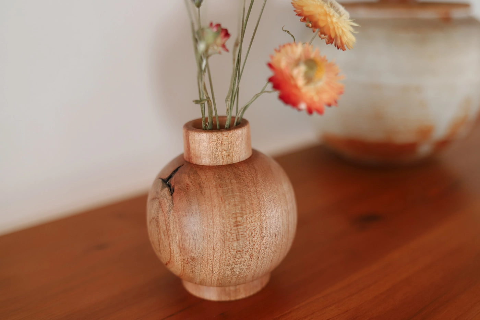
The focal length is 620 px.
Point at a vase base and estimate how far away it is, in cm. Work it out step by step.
Pixel: (227, 291)
Edges: (188, 292), (266, 284)
Apparent size = sqrt((266 - 188)^2 + (292 - 284)^2) = 78 px
Physical size ≈ 5.2 cm
Depth = focal length * physical size / apparent size = 620 * 5.2 / 78 = 41.3 cm
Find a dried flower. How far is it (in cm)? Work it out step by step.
Pixel: (304, 78)
Edges: (275, 52), (335, 104)
Apparent size = sqrt((335 - 275)^2 + (104 - 52)^2) = 79 px
Physical size ≈ 4.3 cm
Depth = focal length * physical size / apparent size = 620 * 4.3 / 79 = 33.7 cm
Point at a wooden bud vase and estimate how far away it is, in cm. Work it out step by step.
Pixel: (222, 213)
Edges: (222, 118), (226, 299)
Apparent size = sqrt((226 - 222)^2 + (299 - 118)^2) = 181 px
Physical size ≈ 11.1 cm
Depth = focal length * physical size / apparent size = 620 * 11.1 / 181 = 38.0 cm
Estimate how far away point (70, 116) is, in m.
0.494
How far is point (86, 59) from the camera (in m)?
0.486
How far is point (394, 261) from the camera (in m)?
0.448
